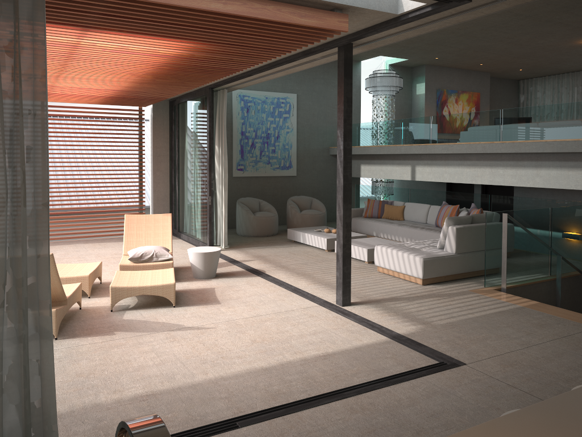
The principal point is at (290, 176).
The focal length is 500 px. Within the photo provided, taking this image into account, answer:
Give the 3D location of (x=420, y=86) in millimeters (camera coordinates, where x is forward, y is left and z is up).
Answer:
(14184, -3668, 2525)

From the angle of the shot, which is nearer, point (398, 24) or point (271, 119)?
point (398, 24)

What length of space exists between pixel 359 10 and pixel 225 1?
48.9 inches

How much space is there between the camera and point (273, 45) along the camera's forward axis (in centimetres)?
489

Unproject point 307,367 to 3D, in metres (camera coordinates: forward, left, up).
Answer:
(4.04, -0.13, -1.54)

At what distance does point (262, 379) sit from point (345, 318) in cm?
168

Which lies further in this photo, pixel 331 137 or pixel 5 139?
pixel 331 137

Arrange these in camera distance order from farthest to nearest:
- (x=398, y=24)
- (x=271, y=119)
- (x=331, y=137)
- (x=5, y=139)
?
(x=331, y=137) > (x=271, y=119) > (x=398, y=24) > (x=5, y=139)

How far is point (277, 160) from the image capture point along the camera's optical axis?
1238 cm

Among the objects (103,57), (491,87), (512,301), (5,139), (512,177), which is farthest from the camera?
(491,87)

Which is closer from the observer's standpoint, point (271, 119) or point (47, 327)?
point (47, 327)

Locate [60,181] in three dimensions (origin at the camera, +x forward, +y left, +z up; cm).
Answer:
(1387, 637, -15)

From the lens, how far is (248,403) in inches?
136

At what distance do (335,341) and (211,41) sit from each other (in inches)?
120

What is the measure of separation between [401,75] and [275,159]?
15.4 feet

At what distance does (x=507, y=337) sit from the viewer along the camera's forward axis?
15.4 ft

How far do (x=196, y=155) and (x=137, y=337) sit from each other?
5.24 metres

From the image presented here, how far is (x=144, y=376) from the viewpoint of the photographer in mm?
3874

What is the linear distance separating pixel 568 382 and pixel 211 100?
6849mm

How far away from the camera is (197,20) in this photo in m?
4.02

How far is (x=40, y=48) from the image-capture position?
2353 millimetres

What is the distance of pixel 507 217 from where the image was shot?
6340 mm

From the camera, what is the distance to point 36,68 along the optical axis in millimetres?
2356
